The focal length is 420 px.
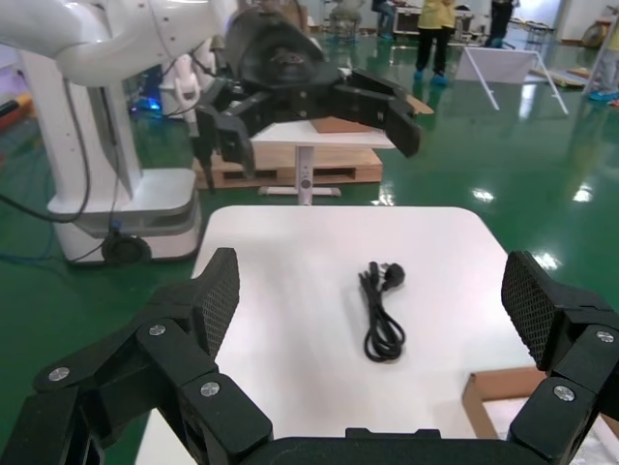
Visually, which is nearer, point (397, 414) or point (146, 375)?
point (146, 375)

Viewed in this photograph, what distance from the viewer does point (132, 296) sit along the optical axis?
168.9cm

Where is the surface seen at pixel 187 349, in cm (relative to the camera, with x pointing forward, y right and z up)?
(9.5, -2.7, -2.6)

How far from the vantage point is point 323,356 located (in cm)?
56.5

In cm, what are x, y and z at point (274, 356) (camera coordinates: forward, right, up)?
(57.1, -4.6, -16.7)

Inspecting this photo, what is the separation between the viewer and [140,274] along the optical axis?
5.910 ft

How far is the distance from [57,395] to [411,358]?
51.8cm

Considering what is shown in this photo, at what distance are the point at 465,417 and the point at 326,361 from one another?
185 mm

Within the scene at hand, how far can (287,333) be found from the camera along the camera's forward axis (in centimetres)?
60.4

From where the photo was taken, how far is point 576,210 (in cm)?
226.1

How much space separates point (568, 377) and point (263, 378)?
498 mm

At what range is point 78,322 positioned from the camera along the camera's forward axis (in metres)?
1.594

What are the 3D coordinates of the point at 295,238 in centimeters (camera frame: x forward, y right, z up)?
(79.9, -2.4, -1.2)

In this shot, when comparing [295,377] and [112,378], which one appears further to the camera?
[295,377]

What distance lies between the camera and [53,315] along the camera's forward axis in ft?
5.349

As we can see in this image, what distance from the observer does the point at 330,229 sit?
0.821 metres

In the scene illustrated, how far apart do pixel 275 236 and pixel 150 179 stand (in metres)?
1.172

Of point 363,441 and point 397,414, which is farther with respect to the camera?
point 397,414

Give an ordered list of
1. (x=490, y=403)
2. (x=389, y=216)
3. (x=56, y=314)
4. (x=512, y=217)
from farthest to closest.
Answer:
(x=512, y=217) → (x=56, y=314) → (x=389, y=216) → (x=490, y=403)

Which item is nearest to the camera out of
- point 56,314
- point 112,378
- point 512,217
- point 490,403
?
point 112,378

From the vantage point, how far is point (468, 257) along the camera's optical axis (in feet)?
2.347

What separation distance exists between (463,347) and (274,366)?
25.6cm

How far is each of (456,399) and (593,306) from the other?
0.435m
